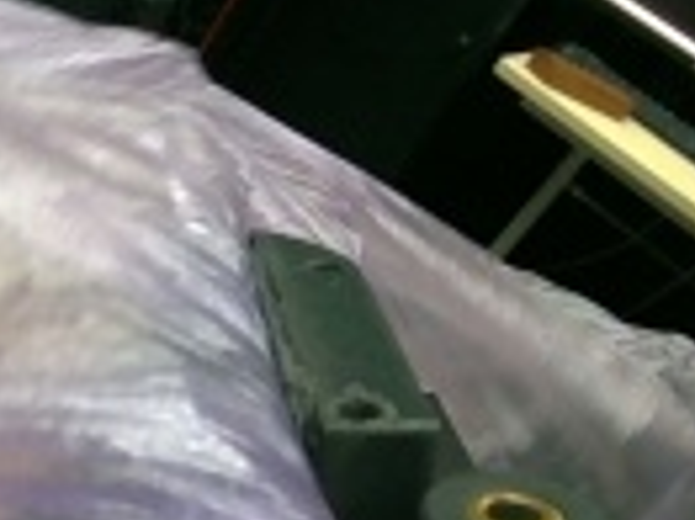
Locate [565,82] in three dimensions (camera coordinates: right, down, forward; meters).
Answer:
(0.274, -0.233, 1.574)

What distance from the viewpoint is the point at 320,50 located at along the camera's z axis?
6.320 feet

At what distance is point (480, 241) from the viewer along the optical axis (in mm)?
1988

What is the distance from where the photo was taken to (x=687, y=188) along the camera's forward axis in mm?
1544

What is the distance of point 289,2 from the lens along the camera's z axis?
2.000m

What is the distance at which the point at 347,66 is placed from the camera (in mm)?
1868

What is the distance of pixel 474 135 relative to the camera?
6.072ft

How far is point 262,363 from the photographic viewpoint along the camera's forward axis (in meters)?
0.089

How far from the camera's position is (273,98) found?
199.4 cm

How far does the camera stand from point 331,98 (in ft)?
6.185
